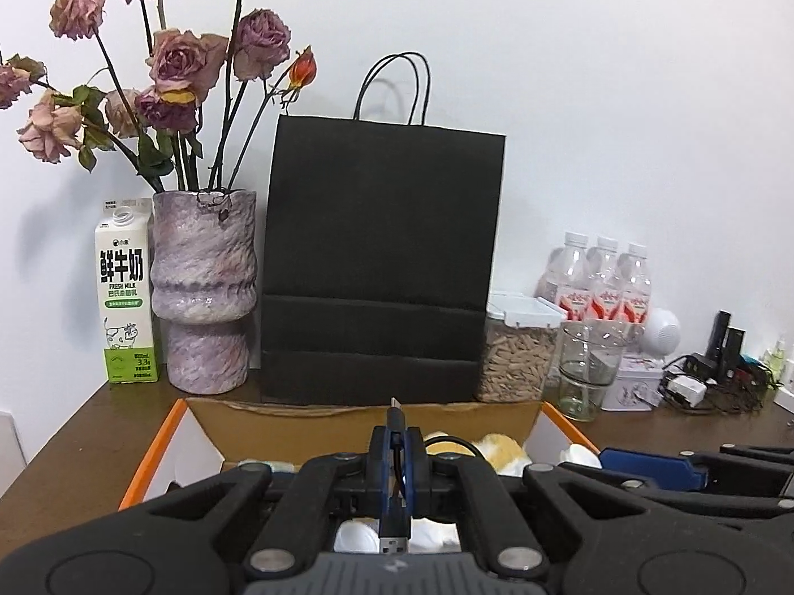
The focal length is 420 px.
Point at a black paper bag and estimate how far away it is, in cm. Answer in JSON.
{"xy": [380, 218], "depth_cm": 44.2}
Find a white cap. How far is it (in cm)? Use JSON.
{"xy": [572, 239], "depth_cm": 54.8}
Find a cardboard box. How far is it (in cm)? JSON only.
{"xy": [204, 435], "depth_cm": 32.7}
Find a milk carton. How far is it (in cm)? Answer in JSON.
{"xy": [123, 234], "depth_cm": 41.6}
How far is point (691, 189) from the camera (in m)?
0.58
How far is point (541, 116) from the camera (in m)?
0.52
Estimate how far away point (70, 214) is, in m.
0.48
